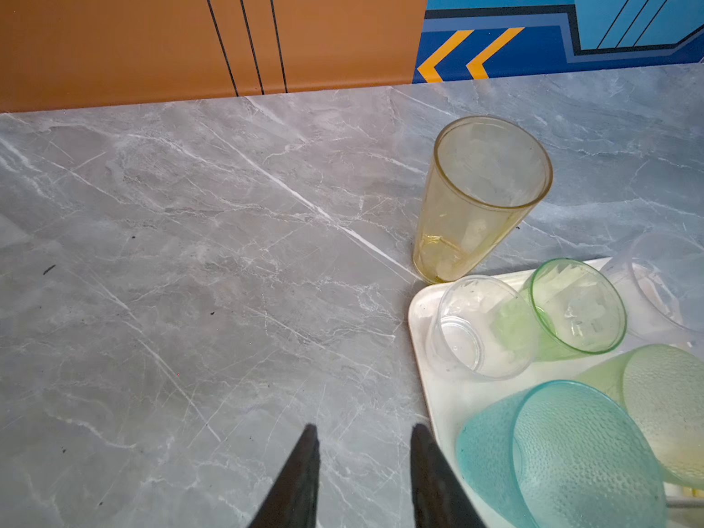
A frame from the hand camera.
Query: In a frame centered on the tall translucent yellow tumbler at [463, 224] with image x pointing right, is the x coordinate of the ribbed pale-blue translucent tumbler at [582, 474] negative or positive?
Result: positive
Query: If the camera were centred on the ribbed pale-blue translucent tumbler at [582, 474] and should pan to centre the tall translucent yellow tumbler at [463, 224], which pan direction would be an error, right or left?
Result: right
